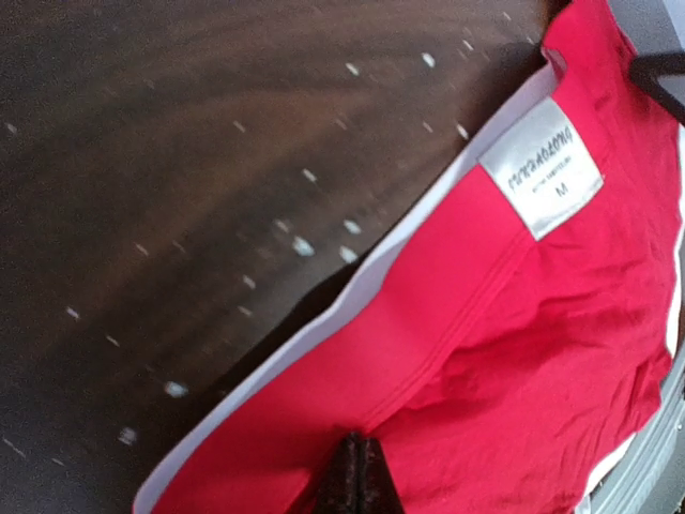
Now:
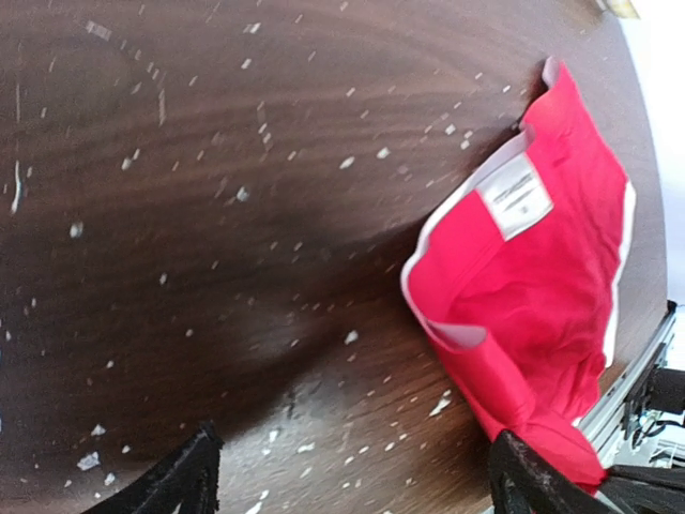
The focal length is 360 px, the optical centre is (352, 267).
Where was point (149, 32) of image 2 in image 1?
out of view
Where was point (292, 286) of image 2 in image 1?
out of view
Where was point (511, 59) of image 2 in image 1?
out of view
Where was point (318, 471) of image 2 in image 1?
out of view
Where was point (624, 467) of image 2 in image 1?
moved
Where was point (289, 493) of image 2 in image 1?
out of view
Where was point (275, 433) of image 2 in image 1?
out of view
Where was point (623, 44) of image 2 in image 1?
out of view
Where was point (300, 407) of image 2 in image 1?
out of view
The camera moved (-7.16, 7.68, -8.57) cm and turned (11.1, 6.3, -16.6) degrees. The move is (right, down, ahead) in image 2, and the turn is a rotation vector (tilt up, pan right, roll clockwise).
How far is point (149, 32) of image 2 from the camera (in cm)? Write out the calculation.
In image 1: out of view, so can't triangulate
Estimated depth ~ 9.9 cm
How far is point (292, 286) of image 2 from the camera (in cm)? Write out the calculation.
In image 1: out of view, so can't triangulate
Estimated depth ~ 13.1 cm
